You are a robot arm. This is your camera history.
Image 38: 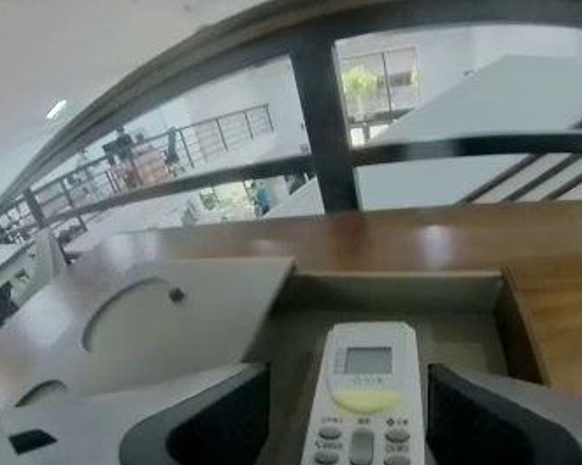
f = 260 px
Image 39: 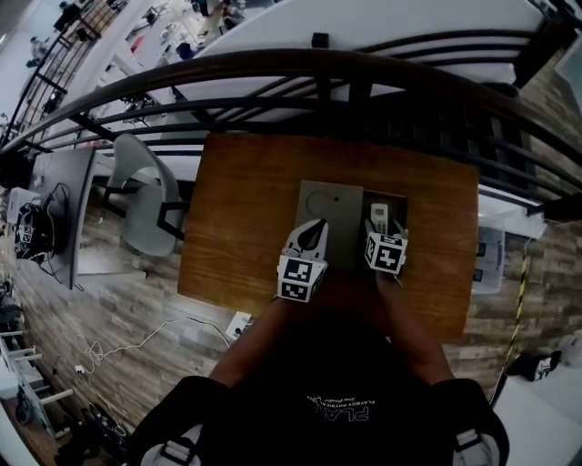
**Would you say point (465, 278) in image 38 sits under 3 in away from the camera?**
no

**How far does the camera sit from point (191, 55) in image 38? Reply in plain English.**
Measured from the camera, point (191, 55) in image 38 is 14.7 in away.

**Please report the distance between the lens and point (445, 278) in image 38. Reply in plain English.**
The range from the camera to point (445, 278) in image 38 is 5.8 in.

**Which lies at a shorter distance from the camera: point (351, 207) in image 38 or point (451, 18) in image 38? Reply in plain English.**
Of the two, point (351, 207) in image 38 and point (451, 18) in image 38, the one nearest the camera is point (451, 18) in image 38.

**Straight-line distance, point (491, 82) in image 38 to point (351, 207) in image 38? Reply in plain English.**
Measured point to point, point (491, 82) in image 38 and point (351, 207) in image 38 are 65.7 in apart.

